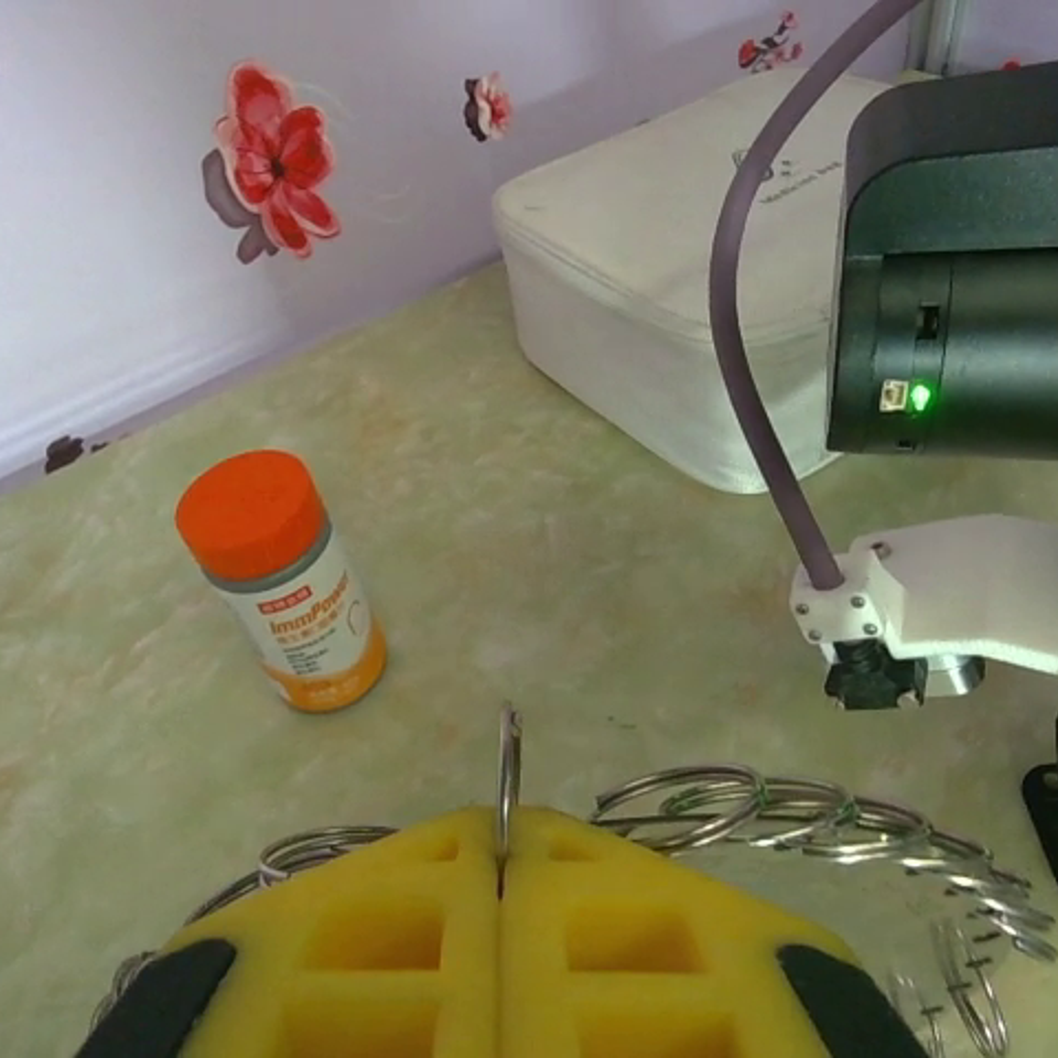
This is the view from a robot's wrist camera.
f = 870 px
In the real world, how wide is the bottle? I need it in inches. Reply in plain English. The estimated width of the bottle is 1.8in.
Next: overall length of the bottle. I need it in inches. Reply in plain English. The longest visible dimension of the bottle is 4.5in.
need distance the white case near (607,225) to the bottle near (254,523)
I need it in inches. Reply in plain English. distance from the white case near (607,225) to the bottle near (254,523) is roughly 10.0in
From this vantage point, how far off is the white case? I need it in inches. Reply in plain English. The z-distance from the camera to the white case is 17.6in.
